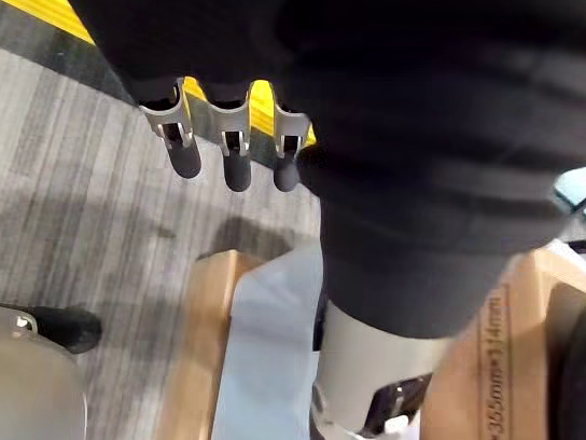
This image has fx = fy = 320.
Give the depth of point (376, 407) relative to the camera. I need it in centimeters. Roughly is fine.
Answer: 7 centimeters
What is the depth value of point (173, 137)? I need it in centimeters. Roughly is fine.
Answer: 16 centimeters
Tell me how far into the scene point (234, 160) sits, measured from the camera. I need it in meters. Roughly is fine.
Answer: 0.19 meters
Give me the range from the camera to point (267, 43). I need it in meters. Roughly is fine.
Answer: 0.06 meters
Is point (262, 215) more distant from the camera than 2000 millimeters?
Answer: nope
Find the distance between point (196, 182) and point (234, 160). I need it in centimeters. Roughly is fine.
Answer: 49 centimeters
